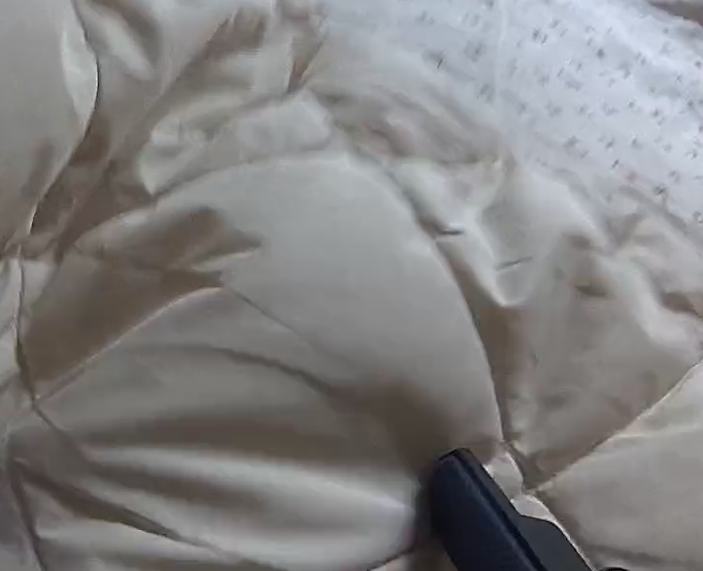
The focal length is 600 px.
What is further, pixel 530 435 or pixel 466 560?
pixel 530 435

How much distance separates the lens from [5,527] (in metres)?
0.090

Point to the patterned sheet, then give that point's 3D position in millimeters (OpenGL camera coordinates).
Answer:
[622, 40], at (225, 183, -414)

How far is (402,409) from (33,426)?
71mm

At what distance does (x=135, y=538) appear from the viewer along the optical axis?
96 mm

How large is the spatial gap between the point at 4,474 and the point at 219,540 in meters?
0.042

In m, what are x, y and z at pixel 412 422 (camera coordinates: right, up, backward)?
(0.013, -0.027, -0.119)

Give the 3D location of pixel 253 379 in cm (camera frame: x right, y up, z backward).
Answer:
(-1.8, -1.8, -11.2)

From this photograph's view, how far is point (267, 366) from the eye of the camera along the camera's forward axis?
113 mm

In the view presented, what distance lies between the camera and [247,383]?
11.1cm

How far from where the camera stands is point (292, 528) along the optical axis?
0.347 feet

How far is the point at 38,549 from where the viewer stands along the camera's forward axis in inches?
3.53

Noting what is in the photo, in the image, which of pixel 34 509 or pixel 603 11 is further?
pixel 603 11

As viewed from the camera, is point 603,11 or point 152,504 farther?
point 603,11

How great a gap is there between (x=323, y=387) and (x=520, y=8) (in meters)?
0.345

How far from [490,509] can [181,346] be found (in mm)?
64

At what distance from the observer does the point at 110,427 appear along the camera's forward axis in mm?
102

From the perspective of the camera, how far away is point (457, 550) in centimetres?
10.2
